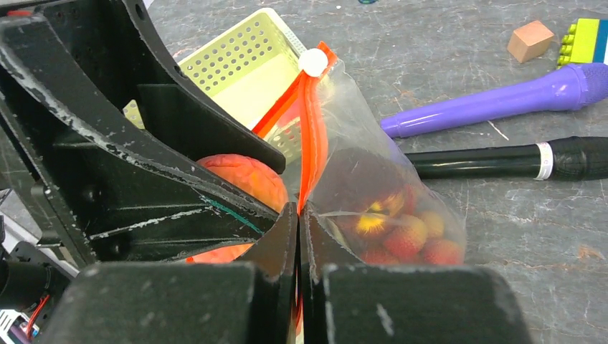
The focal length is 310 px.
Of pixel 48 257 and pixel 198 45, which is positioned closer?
pixel 48 257

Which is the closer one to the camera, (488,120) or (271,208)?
(271,208)

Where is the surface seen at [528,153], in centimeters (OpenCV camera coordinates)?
(22.4, -1.9, 30.5)

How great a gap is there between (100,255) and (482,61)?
457mm

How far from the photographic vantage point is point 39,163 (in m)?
0.099

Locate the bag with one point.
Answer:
(386, 193)

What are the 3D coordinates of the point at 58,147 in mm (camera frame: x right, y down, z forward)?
(-82, -9, 104)

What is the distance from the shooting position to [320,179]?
14.1 centimetres

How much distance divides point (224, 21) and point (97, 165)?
56.5 cm

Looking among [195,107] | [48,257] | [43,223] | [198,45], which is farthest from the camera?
[198,45]

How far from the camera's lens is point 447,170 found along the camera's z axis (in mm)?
333

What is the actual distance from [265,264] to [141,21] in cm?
13.7

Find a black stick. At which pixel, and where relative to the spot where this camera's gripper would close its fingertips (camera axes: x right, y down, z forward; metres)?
(501, 161), offset (0.205, -0.028, 0.165)

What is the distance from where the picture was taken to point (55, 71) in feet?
0.301

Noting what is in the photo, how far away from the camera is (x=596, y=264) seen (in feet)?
0.930

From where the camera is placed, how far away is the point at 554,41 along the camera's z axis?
1.255ft

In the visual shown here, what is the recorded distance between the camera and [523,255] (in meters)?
0.303

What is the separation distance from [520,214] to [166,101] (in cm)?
34.5

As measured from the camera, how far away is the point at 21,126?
0.299ft
